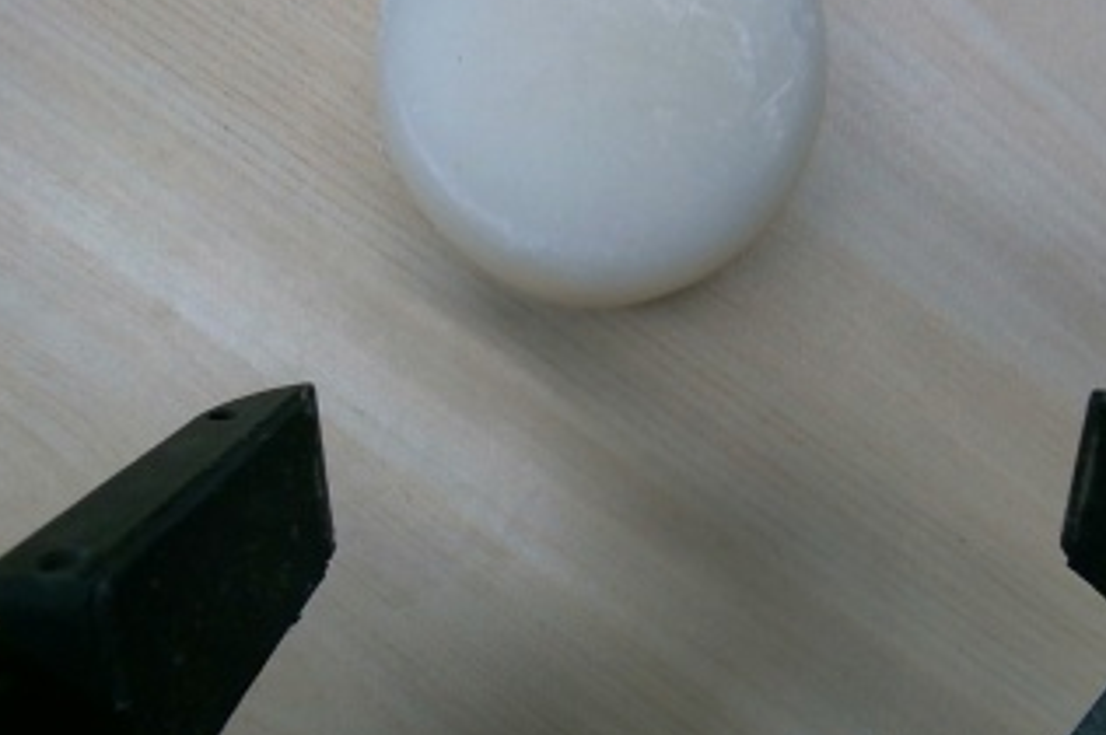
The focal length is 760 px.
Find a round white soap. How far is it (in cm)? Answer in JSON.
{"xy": [600, 78], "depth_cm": 10.2}
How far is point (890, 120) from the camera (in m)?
0.14
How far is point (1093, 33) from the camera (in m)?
0.14
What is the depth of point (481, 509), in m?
0.15
